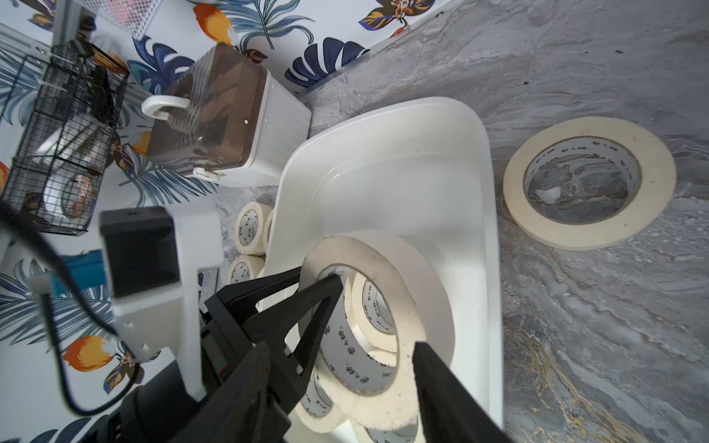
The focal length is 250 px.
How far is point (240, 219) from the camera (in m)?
0.63
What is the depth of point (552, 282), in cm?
25.7
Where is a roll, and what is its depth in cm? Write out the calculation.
Pixel: (594, 137)
Edges: (573, 119), (606, 245)
Size in the image = sqrt((606 - 573)**2 + (245 - 119)**2) = 130 px
Physical size ~ 11.8 cm
Distance = focal length * physical size / size in the image = 250 * 11.8 / 130 = 22.7 cm
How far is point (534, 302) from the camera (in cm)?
26.3
